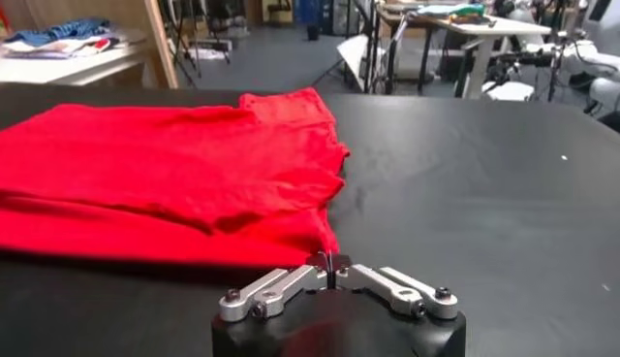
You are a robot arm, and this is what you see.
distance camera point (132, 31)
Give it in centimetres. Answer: 114.6 cm
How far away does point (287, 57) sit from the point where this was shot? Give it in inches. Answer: 175.1 in
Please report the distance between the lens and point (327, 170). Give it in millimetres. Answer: 354 mm
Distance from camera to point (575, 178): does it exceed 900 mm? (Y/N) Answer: N
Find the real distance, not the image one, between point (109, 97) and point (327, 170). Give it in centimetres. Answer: 50.5 cm
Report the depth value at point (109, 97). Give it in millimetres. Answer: 610 mm
